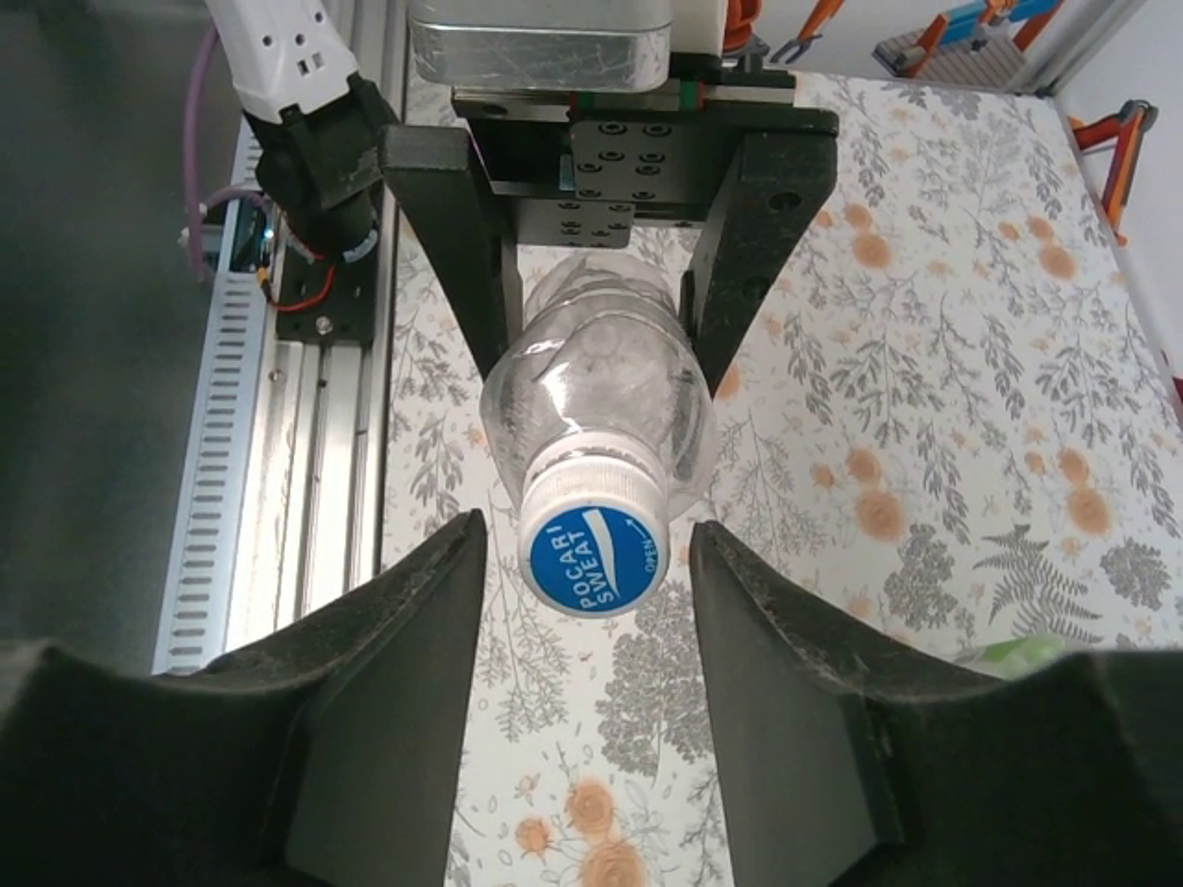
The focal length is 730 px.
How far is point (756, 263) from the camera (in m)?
0.189
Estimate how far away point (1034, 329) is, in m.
0.679
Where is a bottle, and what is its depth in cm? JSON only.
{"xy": [597, 414], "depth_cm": 16.5}
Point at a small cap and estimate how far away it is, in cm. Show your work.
Pixel: (594, 531)
Opposite edges: (594, 433), (594, 616)
Size in pixels = 616 - 433 = 183 px
Real size ~ 3.7 cm
Distance from the camera = focal length * real size / size in pixels = 730 * 3.7 / 183 = 14.8 cm
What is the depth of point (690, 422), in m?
0.182
